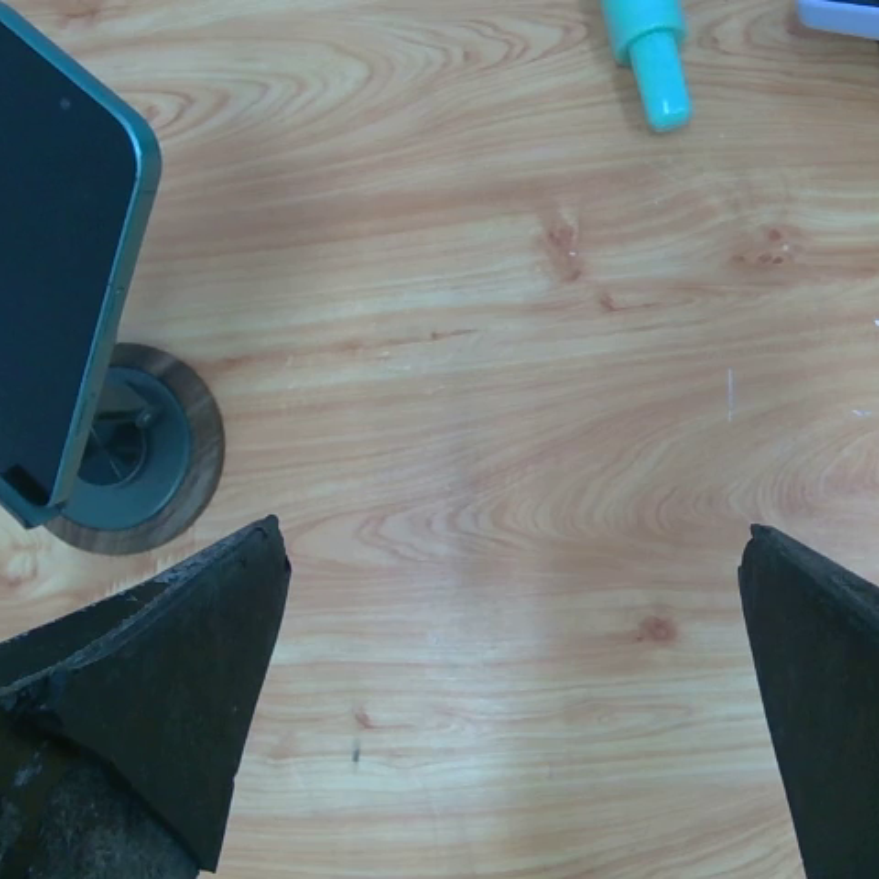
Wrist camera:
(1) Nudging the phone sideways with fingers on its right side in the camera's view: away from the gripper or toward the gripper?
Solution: away from the gripper
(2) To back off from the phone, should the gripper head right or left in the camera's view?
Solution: right
